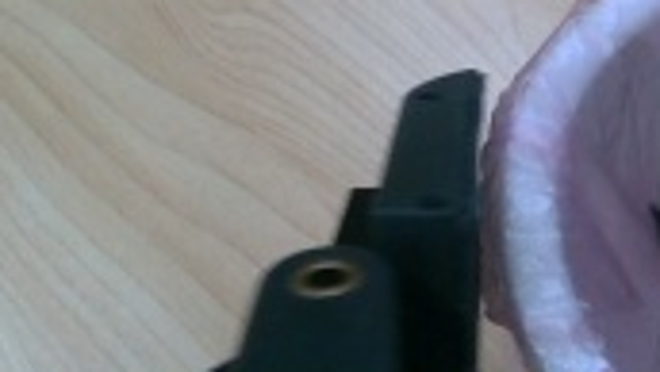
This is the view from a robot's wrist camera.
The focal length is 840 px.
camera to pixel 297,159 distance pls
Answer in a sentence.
The estimated depth of pixel 297,159 from the camera is 26.4 cm.
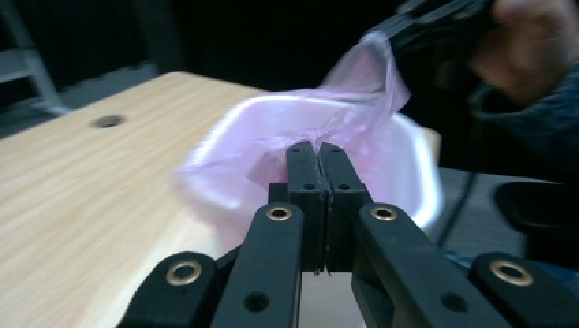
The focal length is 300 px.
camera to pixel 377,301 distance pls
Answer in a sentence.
The estimated depth of pixel 377,301 from the camera is 7.0 cm.
